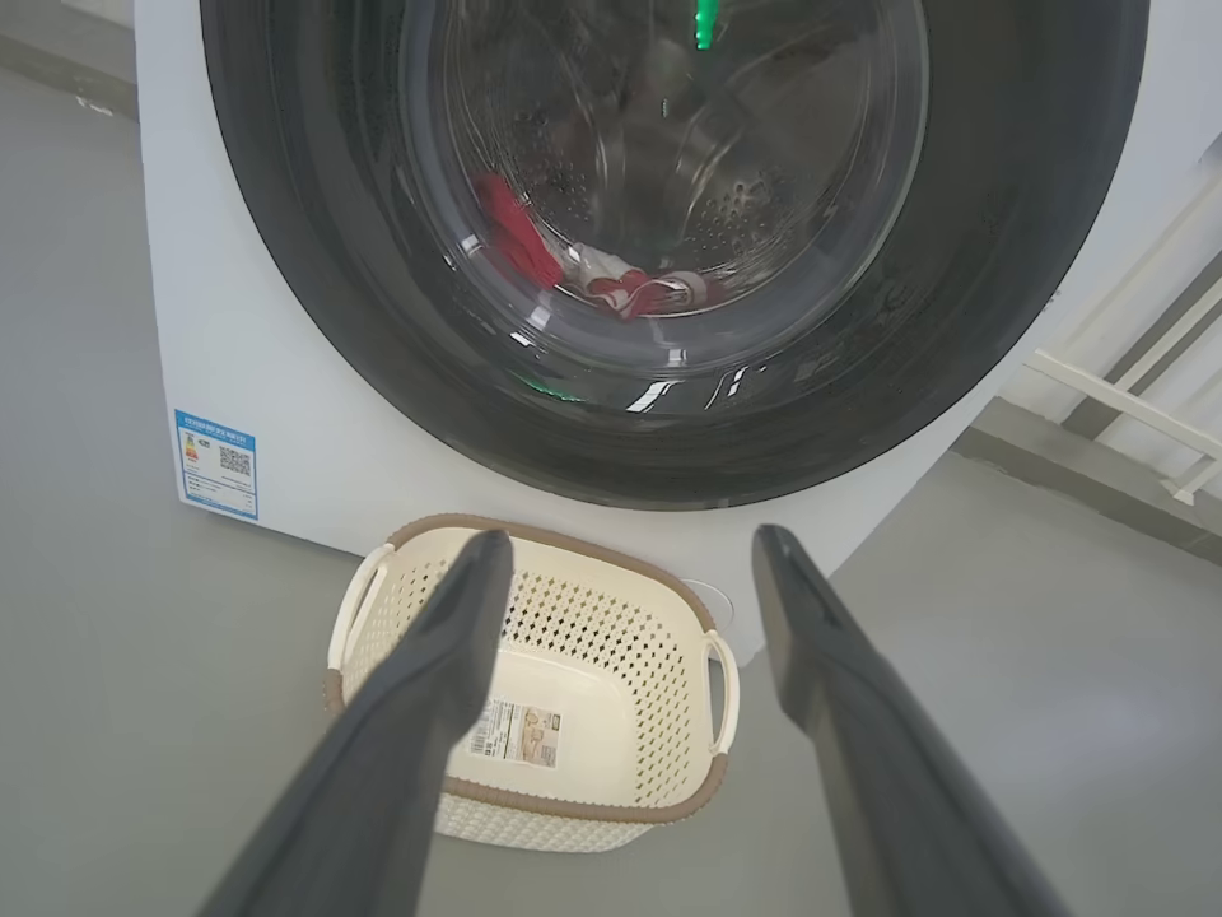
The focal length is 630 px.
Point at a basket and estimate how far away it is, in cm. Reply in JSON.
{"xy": [588, 762], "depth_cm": 51.8}
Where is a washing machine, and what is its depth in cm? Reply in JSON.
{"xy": [611, 259], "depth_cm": 46.6}
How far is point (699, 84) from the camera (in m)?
0.382
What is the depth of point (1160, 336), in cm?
118.8
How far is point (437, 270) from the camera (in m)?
0.387
